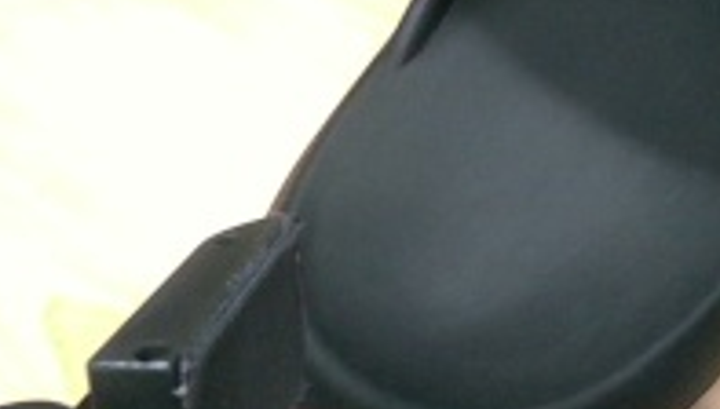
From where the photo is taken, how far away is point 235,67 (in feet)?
0.68

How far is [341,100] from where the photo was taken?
18.9cm

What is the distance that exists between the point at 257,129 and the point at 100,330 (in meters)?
0.06

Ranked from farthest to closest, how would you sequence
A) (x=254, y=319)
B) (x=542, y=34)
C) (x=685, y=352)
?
1. (x=542, y=34)
2. (x=685, y=352)
3. (x=254, y=319)

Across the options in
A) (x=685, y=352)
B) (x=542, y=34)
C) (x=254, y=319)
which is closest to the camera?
(x=254, y=319)

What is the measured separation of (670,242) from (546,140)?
0.122 feet

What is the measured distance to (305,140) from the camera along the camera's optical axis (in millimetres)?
191

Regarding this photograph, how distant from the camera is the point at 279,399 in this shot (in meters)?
0.09

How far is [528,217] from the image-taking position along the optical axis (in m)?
0.16

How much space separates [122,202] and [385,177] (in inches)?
2.28

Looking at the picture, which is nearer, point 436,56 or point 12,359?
point 12,359

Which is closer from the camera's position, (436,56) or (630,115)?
(630,115)

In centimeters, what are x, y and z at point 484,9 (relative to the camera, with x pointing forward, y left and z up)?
(19.3, -3.1, 4.7)

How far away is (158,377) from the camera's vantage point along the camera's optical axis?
6.9 cm

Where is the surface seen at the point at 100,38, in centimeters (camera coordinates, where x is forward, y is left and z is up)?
(21.6, 6.5, 4.2)

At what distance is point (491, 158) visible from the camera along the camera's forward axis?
0.17 meters

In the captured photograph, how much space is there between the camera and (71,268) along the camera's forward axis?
0.560ft

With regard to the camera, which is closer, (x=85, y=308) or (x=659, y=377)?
(x=659, y=377)

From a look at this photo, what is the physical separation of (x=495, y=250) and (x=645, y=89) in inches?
2.01

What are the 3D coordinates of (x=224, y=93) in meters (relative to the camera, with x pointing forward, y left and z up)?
(0.202, 0.032, 0.027)

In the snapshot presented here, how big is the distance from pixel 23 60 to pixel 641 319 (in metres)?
0.16

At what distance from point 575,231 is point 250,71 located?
95 mm

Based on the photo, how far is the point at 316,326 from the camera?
14.0 centimetres
